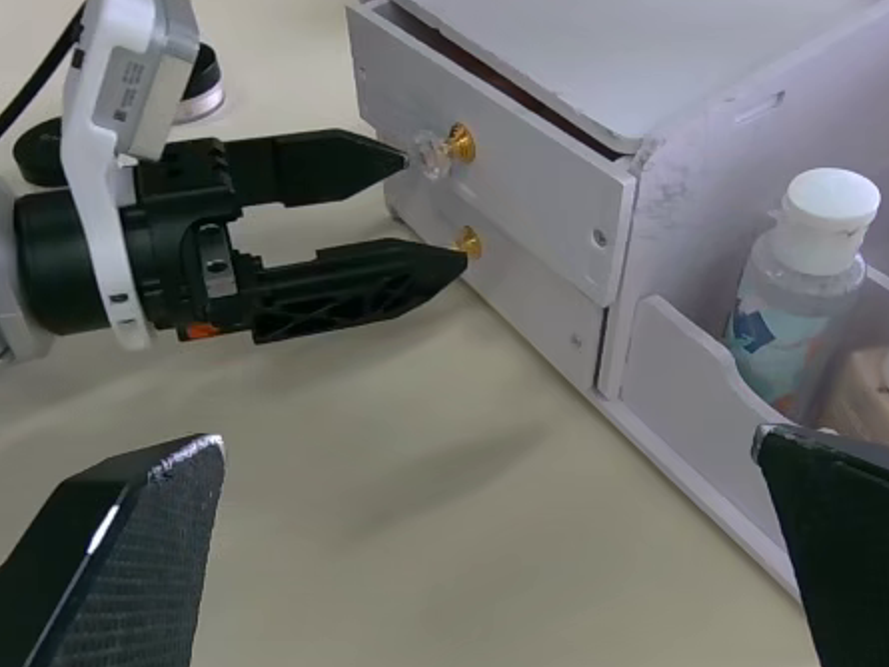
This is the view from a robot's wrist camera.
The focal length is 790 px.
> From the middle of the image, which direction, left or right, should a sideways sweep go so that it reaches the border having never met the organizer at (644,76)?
left
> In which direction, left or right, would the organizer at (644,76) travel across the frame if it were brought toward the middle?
left
